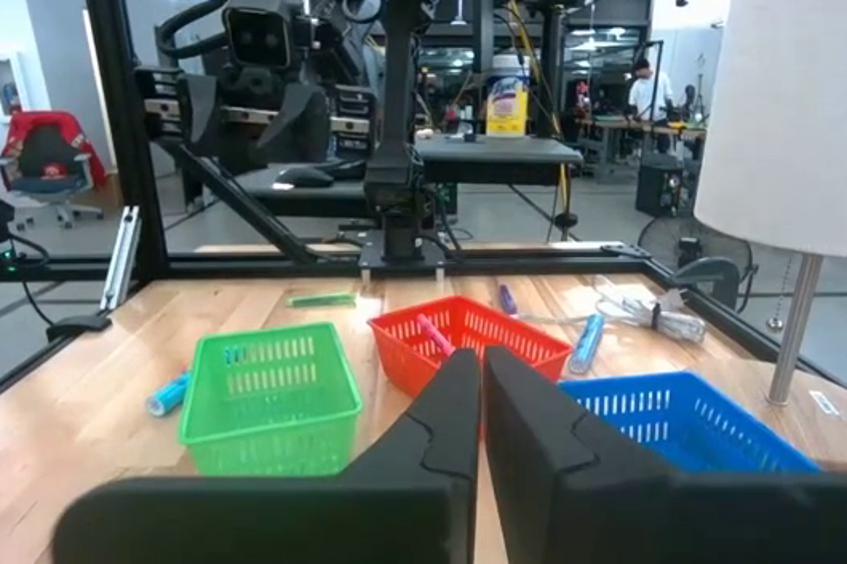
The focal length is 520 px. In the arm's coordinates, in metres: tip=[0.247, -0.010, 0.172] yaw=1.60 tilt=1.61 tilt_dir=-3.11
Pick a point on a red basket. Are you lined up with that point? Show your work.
Red basket: pixel (477, 326)
Where the gripper would land if lowered vertically: below the picture
Gap right in the picture ≈ 0.037 m
Gap up in the picture ≈ 0.371 m
Picture right, in the arm's axes = (cos(yaw), sin(yaw)) = (cos(1.60), sin(1.60)) = (-0.029, 1.000)
Picture up, in the arm's axes = (-sin(yaw), cos(yaw)) = (-1.000, -0.029)
Move = gap right · picture right + gap up · picture up = 0.037 · (-0.029, 1.000) + 0.371 · (-1.000, -0.029) = (-0.372, 0.026) m
New position = tip + move = (0.247, -0.010) + (-0.372, 0.026) = (-0.125, 0.016) m
Distance to move = √((-0.372)² + 0.026²) = 0.373 m
Lined up (within 0.02 m)? 0.373 ≥ 0.02, so no
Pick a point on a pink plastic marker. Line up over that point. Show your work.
Pink plastic marker: pixel (427, 325)
Where the gripper would land if lowered vertically: below the picture
Gap right in the picture ≈ -0.011 m
Gap up in the picture ≈ 0.362 m
Picture right, in the arm's axes = (cos(yaw), sin(yaw)) = (cos(1.60), sin(1.60)) = (-0.029, 1.000)
Picture up, in the arm's axes = (-sin(yaw), cos(yaw)) = (-1.000, -0.029)
Move = gap right · picture right + gap up · picture up = -0.011 · (-0.029, 1.000) + 0.362 · (-1.000, -0.029) = (-0.362, -0.021) m
New position = tip + move = (0.247, -0.010) + (-0.362, -0.021) = (-0.115, -0.031) m
Distance to move = √((-0.362)² + (-0.021)²) = 0.363 m
Lined up to begin with (within 0.02 m)? 0.363 ≥ 0.02, so no
